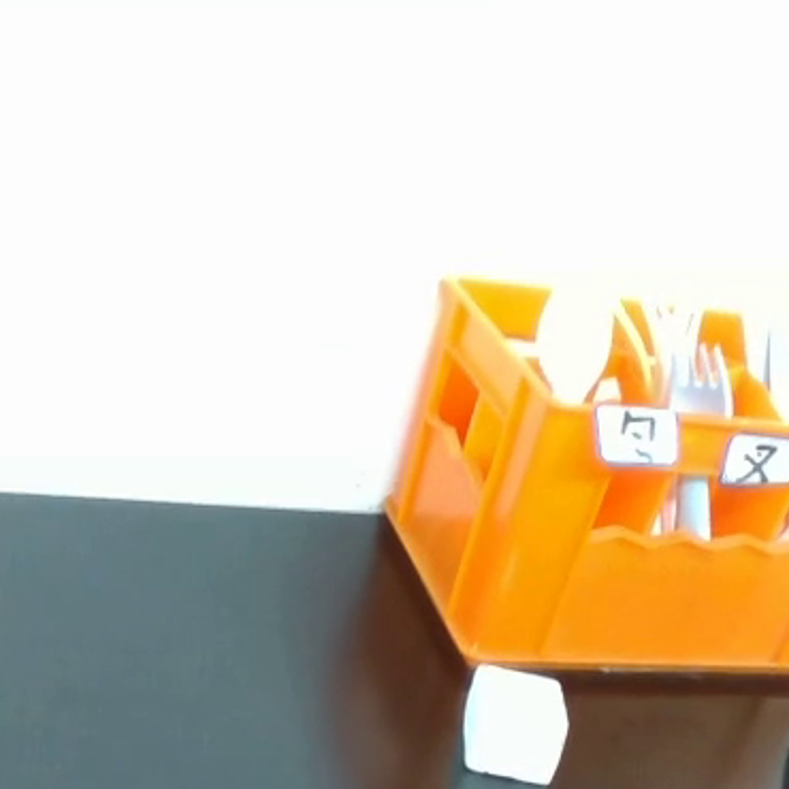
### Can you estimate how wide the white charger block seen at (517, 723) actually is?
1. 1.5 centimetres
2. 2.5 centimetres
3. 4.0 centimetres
3

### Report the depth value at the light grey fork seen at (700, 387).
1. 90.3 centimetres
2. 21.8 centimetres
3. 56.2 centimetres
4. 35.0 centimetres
3

